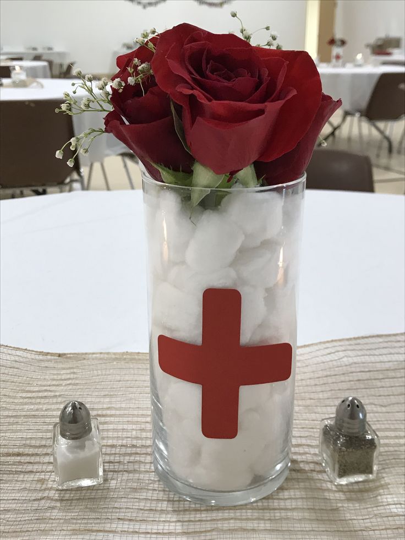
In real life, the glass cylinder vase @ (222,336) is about 19.0 cm long.
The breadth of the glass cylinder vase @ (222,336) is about 8.7 cm.
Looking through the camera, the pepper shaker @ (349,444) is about 55.8 cm away.
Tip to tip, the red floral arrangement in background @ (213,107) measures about 14.2 cm.
